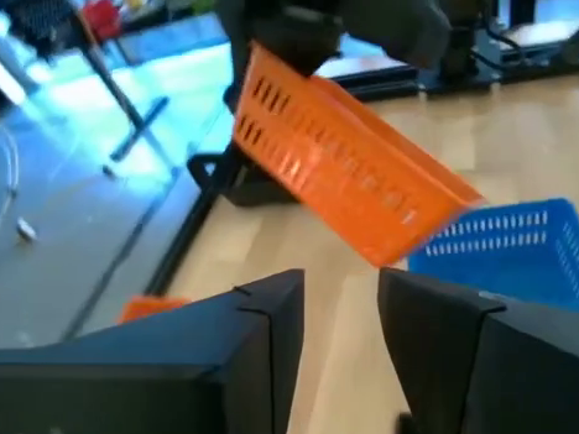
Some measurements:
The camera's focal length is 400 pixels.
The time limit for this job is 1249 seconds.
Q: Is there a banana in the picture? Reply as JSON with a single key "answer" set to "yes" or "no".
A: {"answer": "no"}
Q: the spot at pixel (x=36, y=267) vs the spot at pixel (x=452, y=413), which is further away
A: The spot at pixel (x=36, y=267)
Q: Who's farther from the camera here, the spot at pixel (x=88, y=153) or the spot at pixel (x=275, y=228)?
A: The spot at pixel (x=88, y=153)
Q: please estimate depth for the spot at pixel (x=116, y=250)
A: 1.83 m
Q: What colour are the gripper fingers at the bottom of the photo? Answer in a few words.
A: Black or dark grey
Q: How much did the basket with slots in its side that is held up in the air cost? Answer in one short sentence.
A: I can't tell its price from the photo.
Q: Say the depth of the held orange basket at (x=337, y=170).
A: 0.23 m
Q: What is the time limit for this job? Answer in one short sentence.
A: The time limit is 1249 seconds.
